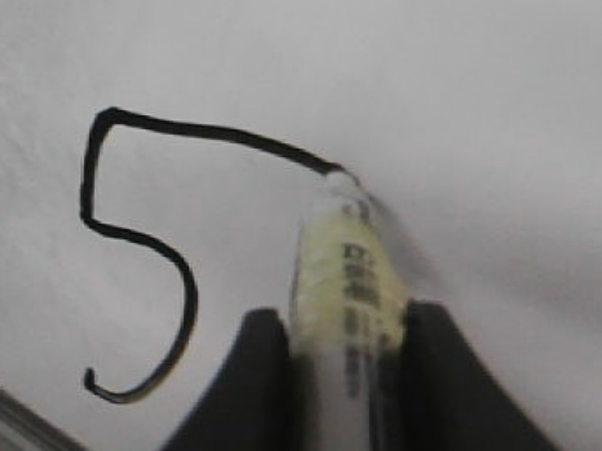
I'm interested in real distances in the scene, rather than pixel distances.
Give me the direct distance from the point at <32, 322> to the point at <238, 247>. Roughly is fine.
Approximately 8 cm
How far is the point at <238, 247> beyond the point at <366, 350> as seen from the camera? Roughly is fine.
Approximately 11 cm
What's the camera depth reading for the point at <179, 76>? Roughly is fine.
Approximately 21 cm
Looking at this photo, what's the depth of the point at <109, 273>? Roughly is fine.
Approximately 24 cm
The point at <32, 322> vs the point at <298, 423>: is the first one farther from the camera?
Yes
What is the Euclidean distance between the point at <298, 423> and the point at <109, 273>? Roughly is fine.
Approximately 15 cm
